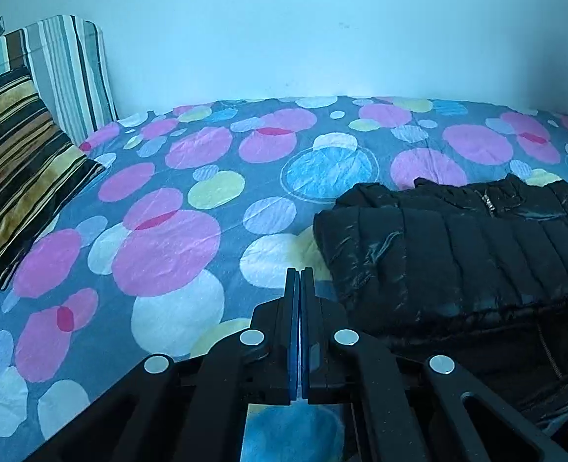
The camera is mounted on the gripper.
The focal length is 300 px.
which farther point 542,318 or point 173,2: point 173,2
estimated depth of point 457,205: 35.7 cm
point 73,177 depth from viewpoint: 57.7 cm
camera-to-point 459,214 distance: 31.4 cm
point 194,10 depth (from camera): 63.2 cm
